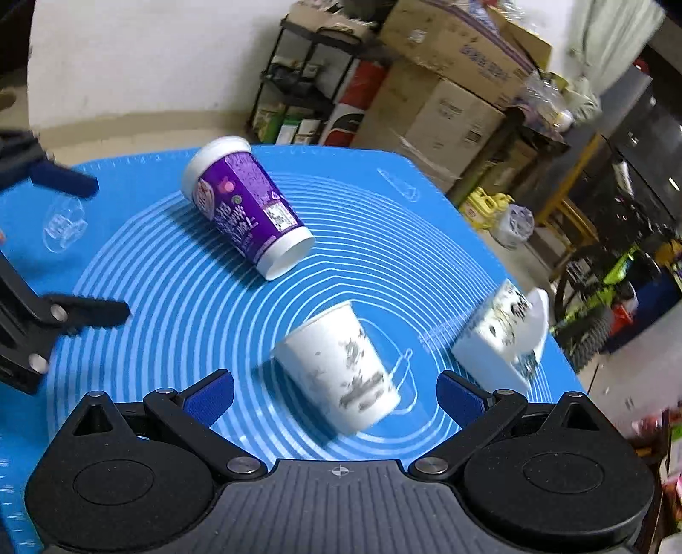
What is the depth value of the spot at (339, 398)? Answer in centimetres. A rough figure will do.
It's roughly 20 centimetres from the lens.
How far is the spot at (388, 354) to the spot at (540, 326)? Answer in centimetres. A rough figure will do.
Looks like 15 centimetres.
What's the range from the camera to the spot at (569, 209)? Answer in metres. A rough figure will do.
1.50 metres from the camera.
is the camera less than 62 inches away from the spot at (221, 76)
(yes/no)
yes
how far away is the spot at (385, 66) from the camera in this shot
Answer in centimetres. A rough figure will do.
Roughly 93 centimetres.
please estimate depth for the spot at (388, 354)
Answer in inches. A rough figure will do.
Somewhere near 11 inches.
